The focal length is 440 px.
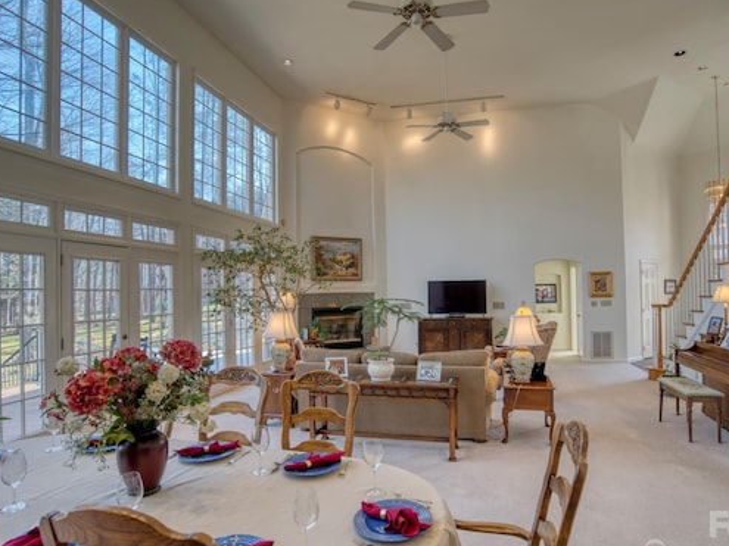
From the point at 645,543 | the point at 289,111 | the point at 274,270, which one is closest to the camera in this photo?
the point at 645,543

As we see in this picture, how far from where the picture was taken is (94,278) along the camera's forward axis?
4816mm

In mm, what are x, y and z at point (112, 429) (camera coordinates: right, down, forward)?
(-840, 525, 1523)

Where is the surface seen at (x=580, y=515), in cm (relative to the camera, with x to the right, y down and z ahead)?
(138, 154, 269)

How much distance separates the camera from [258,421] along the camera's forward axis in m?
2.36

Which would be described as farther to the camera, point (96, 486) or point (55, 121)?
point (55, 121)

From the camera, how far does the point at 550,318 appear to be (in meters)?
9.94

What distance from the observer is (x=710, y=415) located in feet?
14.9

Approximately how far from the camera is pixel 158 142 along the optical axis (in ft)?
19.3

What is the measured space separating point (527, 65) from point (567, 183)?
266 centimetres

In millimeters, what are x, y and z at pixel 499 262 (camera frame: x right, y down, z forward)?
(2907, -217, 9271)

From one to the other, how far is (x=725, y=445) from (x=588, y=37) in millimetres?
5840

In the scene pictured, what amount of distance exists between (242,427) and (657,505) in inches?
156

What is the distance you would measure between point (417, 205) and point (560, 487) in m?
8.85

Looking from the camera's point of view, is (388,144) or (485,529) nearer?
(485,529)

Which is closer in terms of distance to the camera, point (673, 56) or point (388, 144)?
point (673, 56)

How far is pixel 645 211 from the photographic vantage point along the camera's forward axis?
9176mm

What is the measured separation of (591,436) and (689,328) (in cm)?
265

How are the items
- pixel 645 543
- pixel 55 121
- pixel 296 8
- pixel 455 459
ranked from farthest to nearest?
pixel 296 8, pixel 55 121, pixel 455 459, pixel 645 543

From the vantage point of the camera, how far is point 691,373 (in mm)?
5766

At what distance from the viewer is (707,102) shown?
28.0 feet

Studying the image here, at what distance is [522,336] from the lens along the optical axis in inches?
163

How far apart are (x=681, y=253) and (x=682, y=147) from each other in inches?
93.8
